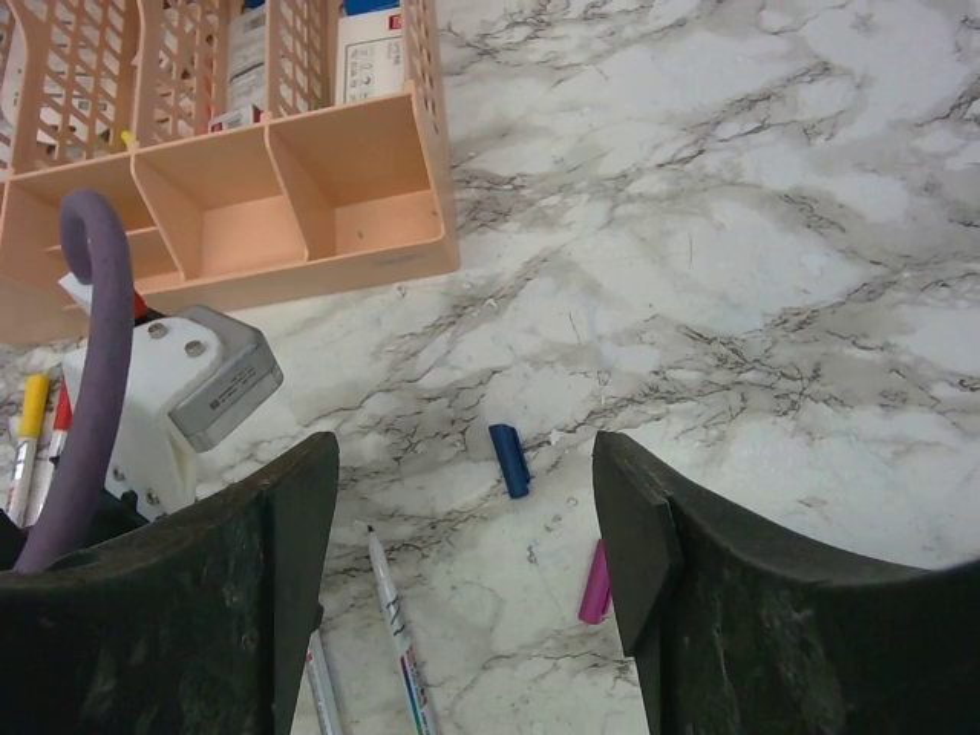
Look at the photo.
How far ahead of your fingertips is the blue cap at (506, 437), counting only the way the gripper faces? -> 10.4cm.
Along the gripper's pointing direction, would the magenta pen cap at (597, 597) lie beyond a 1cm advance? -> Yes.
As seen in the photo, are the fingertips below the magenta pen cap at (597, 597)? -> No.
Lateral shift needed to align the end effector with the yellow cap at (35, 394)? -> 29.2cm to the left.
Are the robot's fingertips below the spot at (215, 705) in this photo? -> No.
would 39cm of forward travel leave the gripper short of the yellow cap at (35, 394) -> No.
